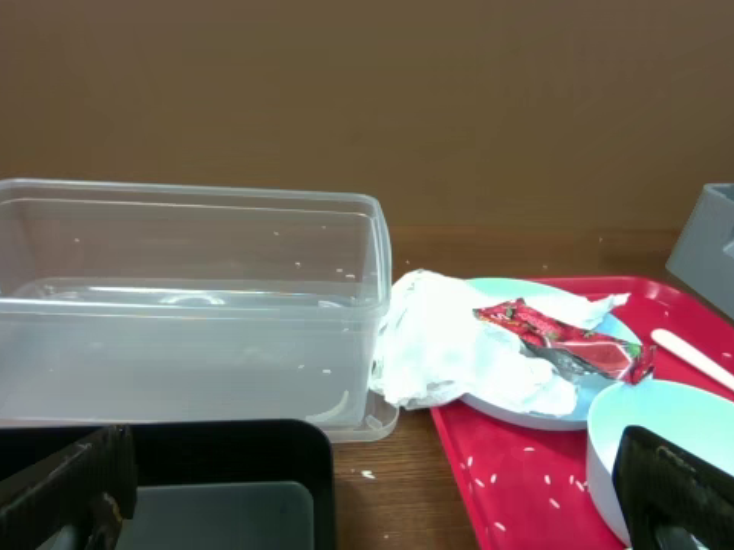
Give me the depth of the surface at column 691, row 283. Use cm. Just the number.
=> 53.6
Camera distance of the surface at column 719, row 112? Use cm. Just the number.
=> 59.7
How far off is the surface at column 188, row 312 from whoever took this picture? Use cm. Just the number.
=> 26.4
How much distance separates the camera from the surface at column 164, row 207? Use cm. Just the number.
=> 41.9
